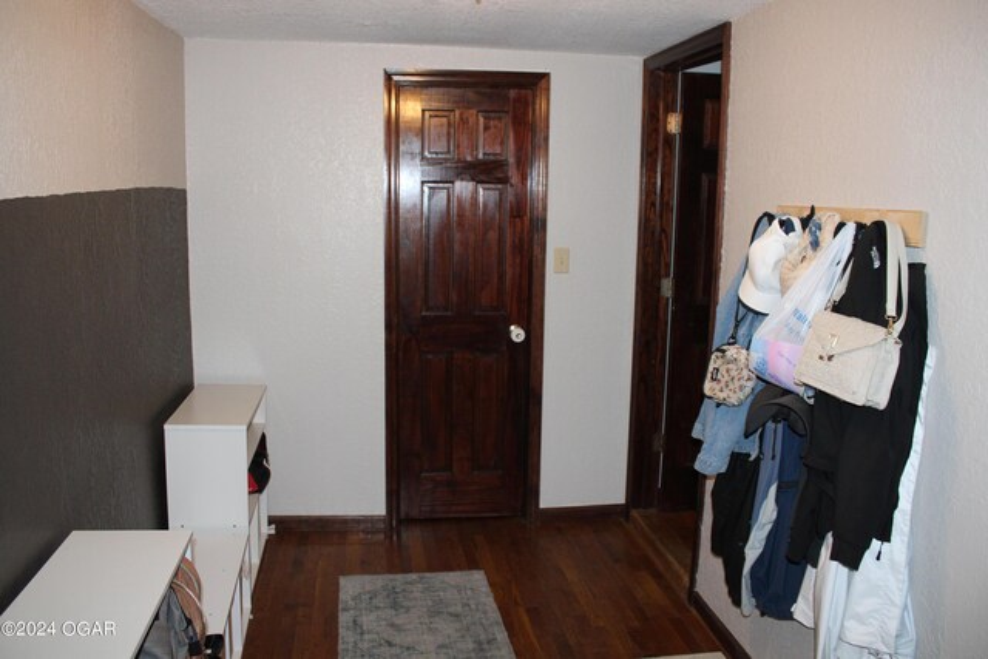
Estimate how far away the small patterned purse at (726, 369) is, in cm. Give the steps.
Edge pixels: (731, 339), (731, 406)
Real size ≈ 19.1 cm
Size in the image = 406 − 339 = 67 px
Focal length ≈ 850 px
Depth = focal length × real size ÷ size in the image = 850 × 19.1 ÷ 67 = 242.3 cm
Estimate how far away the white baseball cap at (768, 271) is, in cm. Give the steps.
Edge pixels: (783, 215), (751, 310)
Real size ≈ 27.7 cm
Size in the image = √((783 − 751)² + (310 − 215)²) = 100 px
Depth = focal length × real size ÷ size in the image = 850 × 27.7 ÷ 100 = 235.4 cm
